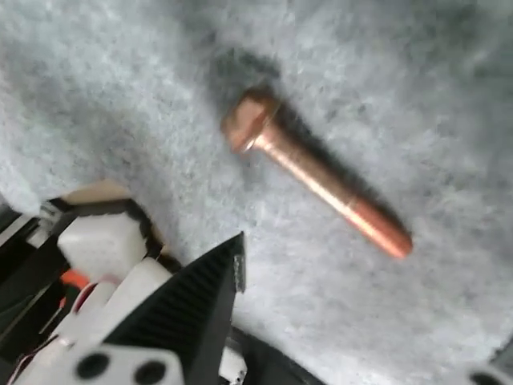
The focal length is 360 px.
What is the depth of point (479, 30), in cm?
7.8
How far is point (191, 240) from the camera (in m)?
0.176
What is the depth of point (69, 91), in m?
0.142
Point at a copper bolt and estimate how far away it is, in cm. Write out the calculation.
Position in the image: (313, 172)
Edges: (233, 109), (399, 220)
Span in the image = √((399 − 233)² + (220 − 109)²) = 200 px
Real span ≈ 6.6 cm
Distance = focal length × real span / span in the image = 360 × 6.6 / 200 = 11.9 cm
